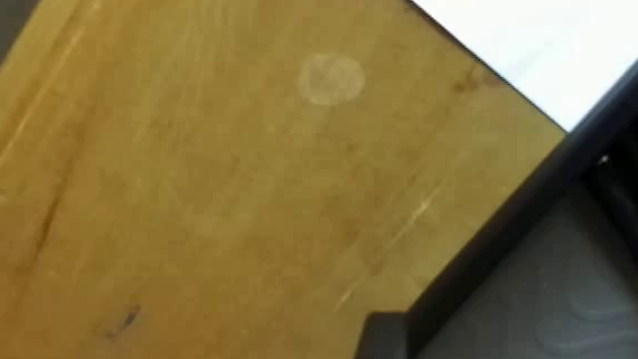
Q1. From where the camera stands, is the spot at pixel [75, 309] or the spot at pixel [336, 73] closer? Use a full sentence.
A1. For the spot at pixel [75, 309] versus the spot at pixel [336, 73], closer to the camera is the spot at pixel [336, 73].

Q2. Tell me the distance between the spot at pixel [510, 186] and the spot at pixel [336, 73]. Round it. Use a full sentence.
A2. The Euclidean distance from the spot at pixel [510, 186] to the spot at pixel [336, 73] measures 5 cm.

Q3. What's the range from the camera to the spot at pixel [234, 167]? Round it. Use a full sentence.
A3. The depth at the spot at pixel [234, 167] is 23 cm.

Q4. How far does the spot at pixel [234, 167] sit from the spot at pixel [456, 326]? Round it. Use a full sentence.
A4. The distance separating the spot at pixel [456, 326] and the spot at pixel [234, 167] is roughly 7 cm.

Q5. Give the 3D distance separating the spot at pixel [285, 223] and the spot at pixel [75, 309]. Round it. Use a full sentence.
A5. The Euclidean distance from the spot at pixel [285, 223] to the spot at pixel [75, 309] measures 7 cm.

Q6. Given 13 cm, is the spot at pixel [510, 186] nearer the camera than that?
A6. No

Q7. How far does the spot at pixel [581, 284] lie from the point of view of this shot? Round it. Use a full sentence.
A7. The range from the camera to the spot at pixel [581, 284] is 22 cm.

